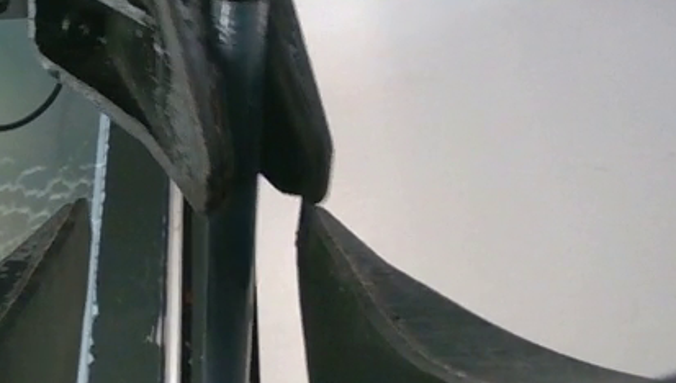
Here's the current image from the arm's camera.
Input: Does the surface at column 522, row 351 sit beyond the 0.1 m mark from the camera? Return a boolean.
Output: false
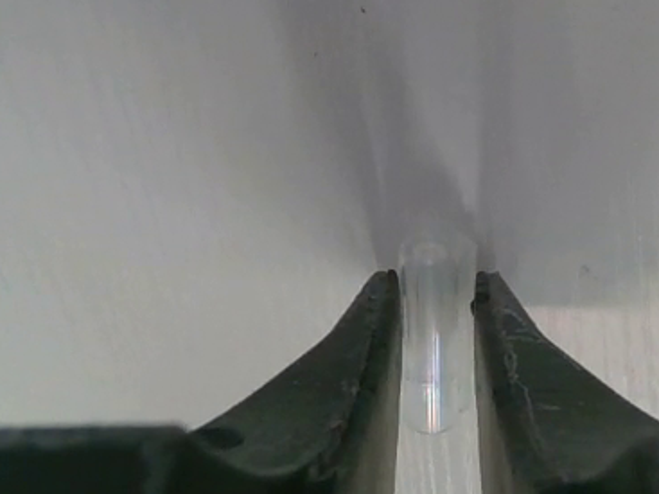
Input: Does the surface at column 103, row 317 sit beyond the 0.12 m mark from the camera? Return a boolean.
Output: true
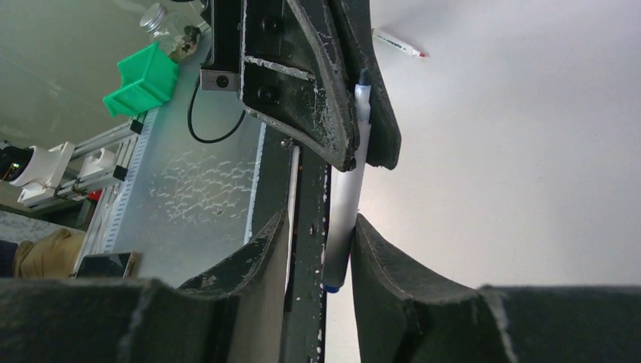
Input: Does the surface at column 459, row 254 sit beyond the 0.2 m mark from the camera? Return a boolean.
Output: true
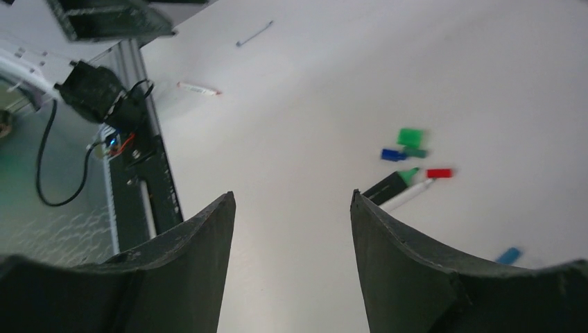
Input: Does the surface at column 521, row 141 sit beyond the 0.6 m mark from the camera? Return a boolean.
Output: false
